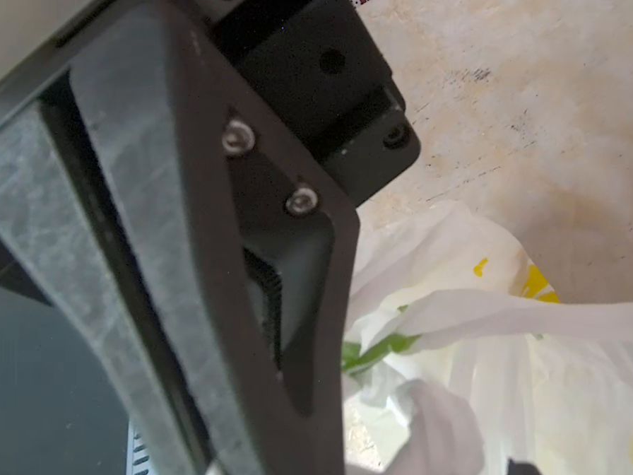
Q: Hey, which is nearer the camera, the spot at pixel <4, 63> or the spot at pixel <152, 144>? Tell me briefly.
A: The closer one is the spot at pixel <152, 144>.
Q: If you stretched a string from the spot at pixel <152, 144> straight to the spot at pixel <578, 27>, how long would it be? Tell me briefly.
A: I'd say 47.3 centimetres.
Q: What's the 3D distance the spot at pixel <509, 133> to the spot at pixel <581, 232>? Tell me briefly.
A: roughly 11.5 centimetres
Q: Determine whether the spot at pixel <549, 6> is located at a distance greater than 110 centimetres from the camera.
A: Nope
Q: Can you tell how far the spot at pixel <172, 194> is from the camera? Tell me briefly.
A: Somewhere near 7.4 centimetres.
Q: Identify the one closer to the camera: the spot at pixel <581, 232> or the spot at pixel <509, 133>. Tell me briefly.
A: I'd say the spot at pixel <581, 232>.
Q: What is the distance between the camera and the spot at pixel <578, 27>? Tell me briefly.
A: It's roughly 41.8 centimetres from the lens.
